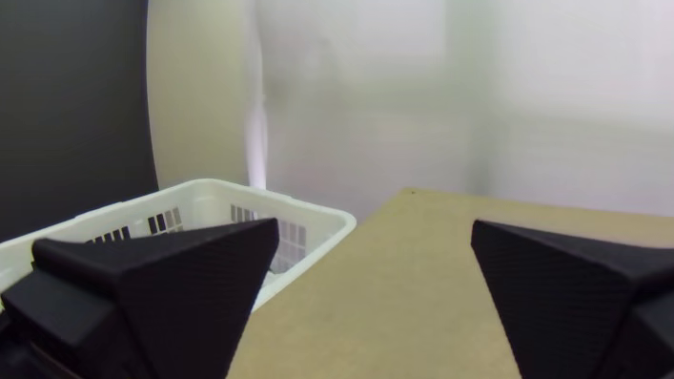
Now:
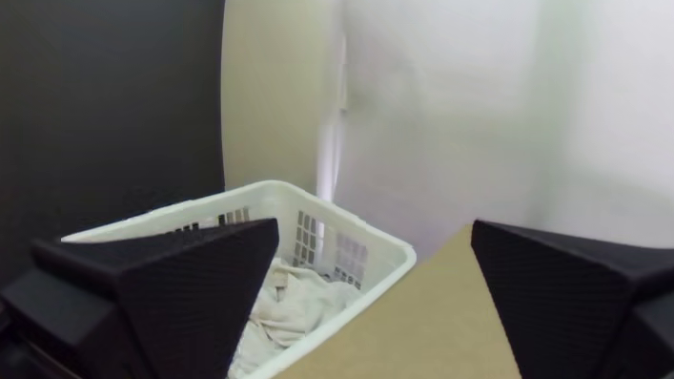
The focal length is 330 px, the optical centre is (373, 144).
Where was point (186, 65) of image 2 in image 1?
[112, 85]
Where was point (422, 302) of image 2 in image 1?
[368, 257]
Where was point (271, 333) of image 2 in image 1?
hidden
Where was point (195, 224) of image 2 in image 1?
[125, 227]
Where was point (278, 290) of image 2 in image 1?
hidden
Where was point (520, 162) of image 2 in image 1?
[451, 117]
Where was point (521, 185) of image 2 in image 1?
[457, 140]
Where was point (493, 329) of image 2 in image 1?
[456, 271]
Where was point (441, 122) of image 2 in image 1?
[364, 92]
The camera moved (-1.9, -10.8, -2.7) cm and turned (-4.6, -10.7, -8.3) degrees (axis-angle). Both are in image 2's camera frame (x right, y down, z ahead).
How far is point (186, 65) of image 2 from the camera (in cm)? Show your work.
Same point in image 1: (112, 85)
Lens distortion: too large to triangulate
Depth by eye ≈ 97.6 cm
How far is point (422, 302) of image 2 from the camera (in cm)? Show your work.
Same point in image 1: (368, 257)
Lens distortion: too large to triangulate
Depth by eye ≈ 41.1 cm
